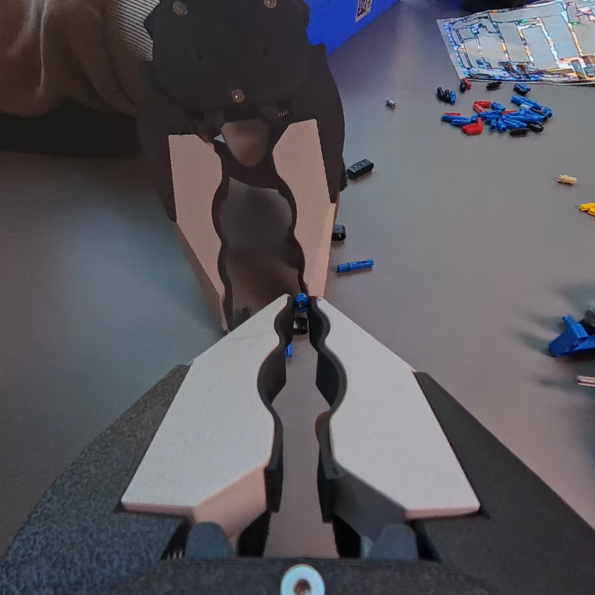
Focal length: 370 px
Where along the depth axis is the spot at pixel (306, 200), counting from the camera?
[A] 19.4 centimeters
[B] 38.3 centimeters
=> [A]
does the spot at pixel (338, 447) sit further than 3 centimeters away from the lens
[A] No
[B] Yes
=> [B]
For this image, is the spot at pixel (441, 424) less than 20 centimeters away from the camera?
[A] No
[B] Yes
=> [B]
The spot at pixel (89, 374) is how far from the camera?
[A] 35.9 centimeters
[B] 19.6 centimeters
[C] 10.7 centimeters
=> [B]
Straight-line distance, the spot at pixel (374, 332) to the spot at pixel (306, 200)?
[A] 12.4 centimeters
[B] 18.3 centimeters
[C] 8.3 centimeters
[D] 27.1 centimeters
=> [C]
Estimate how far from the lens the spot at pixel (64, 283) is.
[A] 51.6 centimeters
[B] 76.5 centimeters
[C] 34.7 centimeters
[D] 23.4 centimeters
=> [D]
